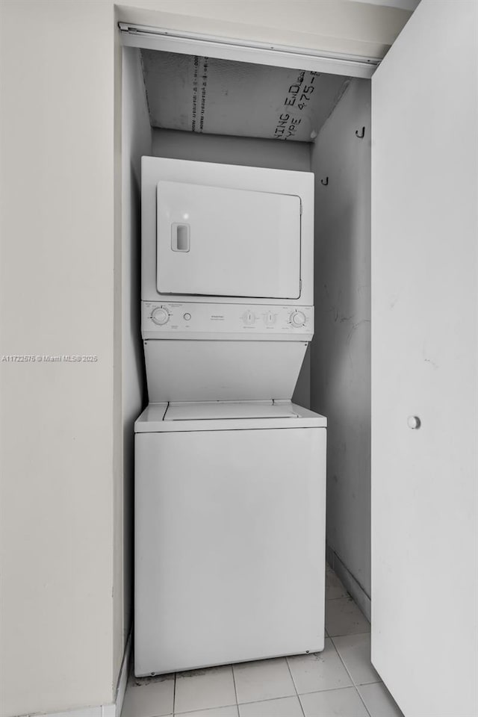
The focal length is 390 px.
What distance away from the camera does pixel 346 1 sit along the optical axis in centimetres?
134

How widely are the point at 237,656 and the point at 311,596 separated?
0.37 m

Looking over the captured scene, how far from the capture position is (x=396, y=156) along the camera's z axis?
4.28 feet

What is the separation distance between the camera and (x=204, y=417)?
60.3 inches

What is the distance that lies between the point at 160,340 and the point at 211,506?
28.2 inches

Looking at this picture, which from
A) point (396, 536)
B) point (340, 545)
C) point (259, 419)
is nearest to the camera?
point (396, 536)

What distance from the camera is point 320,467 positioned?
1.59 m

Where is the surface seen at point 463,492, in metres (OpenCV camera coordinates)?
(0.58, 0.35, 1.00)

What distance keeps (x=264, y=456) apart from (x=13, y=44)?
1.62 metres

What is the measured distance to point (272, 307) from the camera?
5.67 ft

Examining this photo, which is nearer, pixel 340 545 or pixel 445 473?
pixel 445 473

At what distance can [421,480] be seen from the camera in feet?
3.88

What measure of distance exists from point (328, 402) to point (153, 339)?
118 centimetres

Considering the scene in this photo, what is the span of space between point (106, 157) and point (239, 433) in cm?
108

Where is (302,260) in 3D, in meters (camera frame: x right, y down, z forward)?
(0.29, -0.44, 1.75)

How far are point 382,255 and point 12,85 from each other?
1.33 meters

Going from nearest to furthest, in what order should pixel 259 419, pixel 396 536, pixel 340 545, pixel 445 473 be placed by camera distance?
1. pixel 445 473
2. pixel 396 536
3. pixel 259 419
4. pixel 340 545

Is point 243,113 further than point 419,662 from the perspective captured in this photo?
Yes

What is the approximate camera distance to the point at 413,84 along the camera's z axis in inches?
47.6

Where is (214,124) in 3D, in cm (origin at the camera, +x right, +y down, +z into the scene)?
(-15, -144, 238)

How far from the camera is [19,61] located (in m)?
1.21

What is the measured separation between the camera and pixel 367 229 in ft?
6.07

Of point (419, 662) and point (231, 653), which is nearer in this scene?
point (419, 662)
